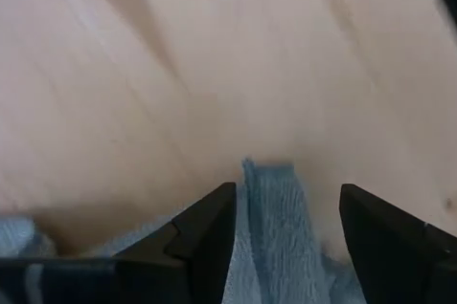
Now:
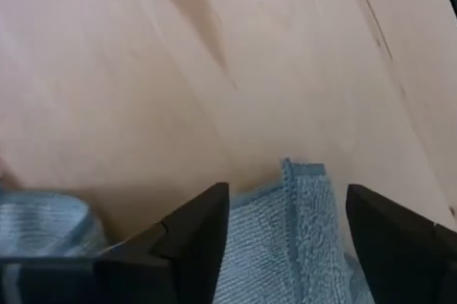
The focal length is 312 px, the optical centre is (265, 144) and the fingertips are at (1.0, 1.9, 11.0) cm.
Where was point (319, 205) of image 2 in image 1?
[287, 208]
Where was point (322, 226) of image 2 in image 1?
[292, 229]
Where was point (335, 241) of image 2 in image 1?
[309, 244]
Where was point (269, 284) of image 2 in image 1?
[234, 292]
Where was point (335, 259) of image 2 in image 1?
[310, 263]
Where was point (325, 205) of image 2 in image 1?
[294, 207]
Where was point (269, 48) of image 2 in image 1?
[220, 43]
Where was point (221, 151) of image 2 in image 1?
[175, 157]
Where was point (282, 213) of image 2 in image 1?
[244, 218]
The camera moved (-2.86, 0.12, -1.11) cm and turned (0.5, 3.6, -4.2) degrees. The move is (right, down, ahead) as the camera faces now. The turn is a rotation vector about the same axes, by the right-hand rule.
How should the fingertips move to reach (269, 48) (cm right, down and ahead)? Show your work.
Same point in image 1: (220, 43)
Lens distortion: small
With the camera's turn undone = (220, 43) rotated by (-0.5, -3.6, 4.2) degrees = (207, 41)
Disparity in x = 207 - 269 = -62 px
Pixels from centre = 207 - 265 = -58 px
Depth = (focal length * move right - pixels from centre * move ahead) / disparity = (312 * (-2.86) - (-58) * (-1.11)) / (-62) = (-892.32 - 64.38) / (-62) = -956.7 / (-62) = 15.4 cm
Right of the camera = (x - centre x) * depth / focal length = (269 - 265) * 15.4 / 312 = 0.2 cm
Down from the camera = (y - centre y) * depth / focal length = (48 - 144) * 15.4 / 312 = -4.7 cm
From the fingertips = (right, down, depth) - fingertips = (0.2, -4.7, 15.4) - (1.0, 1.9, 11.0) = (-0.8, -6.6, 4.4) cm
Would the fingertips close on that exact spot? no
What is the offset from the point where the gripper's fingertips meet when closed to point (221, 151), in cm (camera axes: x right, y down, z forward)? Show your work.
Same point in image 1: (175, 157)
Lens distortion: small
With the camera's turn undone = (175, 157) rotated by (-0.5, -3.6, 4.2) degrees = (152, 153)
Disparity in x = 152 - 221 = -69 px
Pixels from centre = 152 - 265 = -113 px
Depth = (focal length * move right - pixels from centre * move ahead) / disparity = (312 * (-2.86) - (-113) * (-1.11)) / (-69) = (-892.32 - 125.43) / (-69) = -1017.75 / (-69) = 14.8 cm
Right of the camera = (x - centre x) * depth / focal length = (221 - 265) * 14.8 / 312 = -2.1 cm
Down from the camera = (y - centre y) * depth / focal length = (151 - 144) * 14.8 / 312 = 0.3 cm
From the fingertips = (right, down, depth) - fingertips = (-2.1, 0.3, 14.8) - (1.0, 1.9, 11.0) = (-3.1, -1.6, 3.8) cm
Would the fingertips close on that exact spot? no
